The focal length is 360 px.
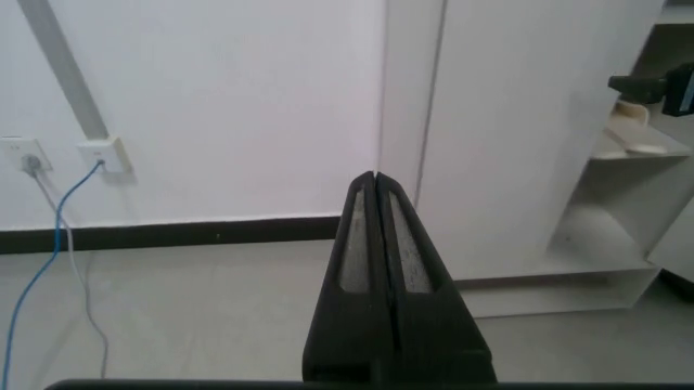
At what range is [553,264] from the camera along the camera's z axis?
58.4 centimetres

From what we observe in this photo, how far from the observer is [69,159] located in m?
0.620

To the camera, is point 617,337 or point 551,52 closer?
point 551,52

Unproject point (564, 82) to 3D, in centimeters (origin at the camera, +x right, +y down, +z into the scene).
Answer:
(23.4, -12.3, 37.0)

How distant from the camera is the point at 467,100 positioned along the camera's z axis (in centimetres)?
37.0

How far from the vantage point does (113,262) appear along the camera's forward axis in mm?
712

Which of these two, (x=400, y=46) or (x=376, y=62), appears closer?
(x=400, y=46)

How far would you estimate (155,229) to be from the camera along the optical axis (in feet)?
2.320

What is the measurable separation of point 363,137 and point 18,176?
2.030 ft

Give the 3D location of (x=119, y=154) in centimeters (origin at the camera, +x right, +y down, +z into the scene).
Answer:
(-38.4, -7.7, 60.7)

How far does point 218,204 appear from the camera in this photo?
695mm

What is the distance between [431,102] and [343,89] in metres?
0.250

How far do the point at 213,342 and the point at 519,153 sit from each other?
0.553m

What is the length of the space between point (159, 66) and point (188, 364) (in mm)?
475

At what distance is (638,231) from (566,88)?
14.93 inches

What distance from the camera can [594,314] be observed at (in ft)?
2.182

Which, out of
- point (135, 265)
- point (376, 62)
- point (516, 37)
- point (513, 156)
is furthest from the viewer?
point (135, 265)

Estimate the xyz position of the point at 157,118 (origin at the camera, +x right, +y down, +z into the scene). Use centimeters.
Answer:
(-30.9, -13.4, 59.0)

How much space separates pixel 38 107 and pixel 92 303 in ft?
1.152

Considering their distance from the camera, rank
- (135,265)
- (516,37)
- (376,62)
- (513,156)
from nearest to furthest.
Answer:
1. (516,37)
2. (513,156)
3. (376,62)
4. (135,265)

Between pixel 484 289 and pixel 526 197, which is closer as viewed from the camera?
pixel 526 197

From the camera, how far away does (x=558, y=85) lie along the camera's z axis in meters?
0.370

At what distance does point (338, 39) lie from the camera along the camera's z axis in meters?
0.544
